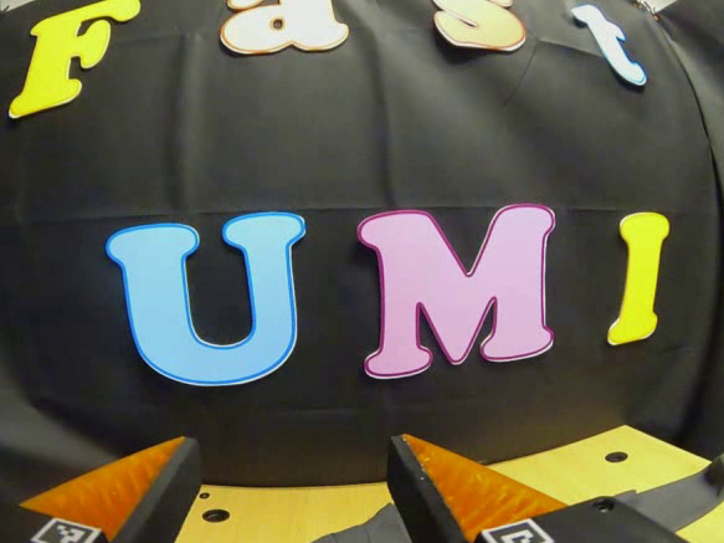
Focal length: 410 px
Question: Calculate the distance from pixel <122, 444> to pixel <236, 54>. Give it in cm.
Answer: 89.1 centimeters

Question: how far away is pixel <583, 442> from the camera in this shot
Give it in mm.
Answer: 767 millimeters

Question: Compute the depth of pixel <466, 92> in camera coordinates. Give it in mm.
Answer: 653 millimeters

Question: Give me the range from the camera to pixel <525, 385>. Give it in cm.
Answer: 69.5 centimeters

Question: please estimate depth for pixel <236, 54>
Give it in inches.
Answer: 23.2 inches

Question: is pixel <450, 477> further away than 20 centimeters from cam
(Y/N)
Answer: N

